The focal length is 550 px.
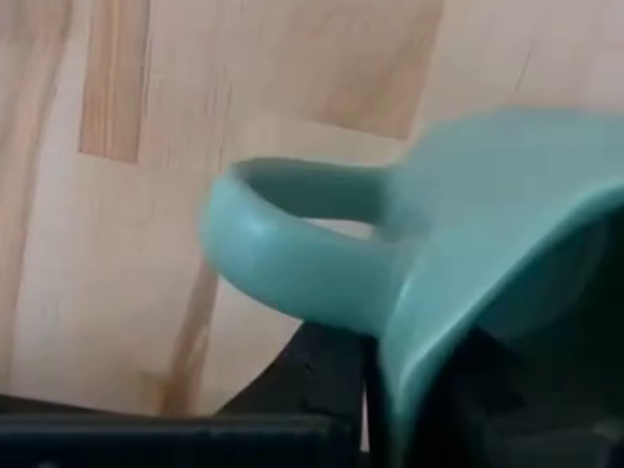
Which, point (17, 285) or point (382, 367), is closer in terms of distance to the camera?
point (382, 367)

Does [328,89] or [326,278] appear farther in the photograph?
[328,89]

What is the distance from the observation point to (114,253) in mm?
164

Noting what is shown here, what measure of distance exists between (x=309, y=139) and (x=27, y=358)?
0.113 m

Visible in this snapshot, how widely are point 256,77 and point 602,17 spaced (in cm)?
9.4

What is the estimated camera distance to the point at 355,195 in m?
0.137

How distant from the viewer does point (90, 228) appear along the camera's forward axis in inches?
6.35

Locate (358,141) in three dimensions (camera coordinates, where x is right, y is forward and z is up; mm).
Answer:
(13, 153, 26)

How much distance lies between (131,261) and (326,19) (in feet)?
0.293

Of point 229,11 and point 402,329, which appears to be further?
point 229,11

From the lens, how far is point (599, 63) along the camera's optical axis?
0.145 meters

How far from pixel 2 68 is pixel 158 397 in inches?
4.27

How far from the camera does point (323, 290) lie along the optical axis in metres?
0.086

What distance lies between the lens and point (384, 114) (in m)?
0.150

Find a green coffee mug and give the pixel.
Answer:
[604, 226]

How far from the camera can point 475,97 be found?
148 millimetres

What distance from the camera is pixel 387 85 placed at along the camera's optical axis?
14.7cm

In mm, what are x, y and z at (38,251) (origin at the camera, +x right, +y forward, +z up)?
(-80, 164, -5)
